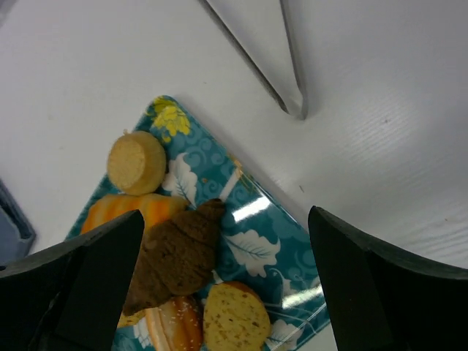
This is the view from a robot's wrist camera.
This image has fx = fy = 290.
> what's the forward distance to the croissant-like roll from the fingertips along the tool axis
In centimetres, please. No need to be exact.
2
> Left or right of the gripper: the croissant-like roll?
left
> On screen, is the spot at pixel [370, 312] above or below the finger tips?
Below.
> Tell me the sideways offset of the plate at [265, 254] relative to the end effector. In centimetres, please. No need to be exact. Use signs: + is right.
3
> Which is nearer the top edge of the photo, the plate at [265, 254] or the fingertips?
The fingertips.
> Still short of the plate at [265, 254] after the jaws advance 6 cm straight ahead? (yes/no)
No.
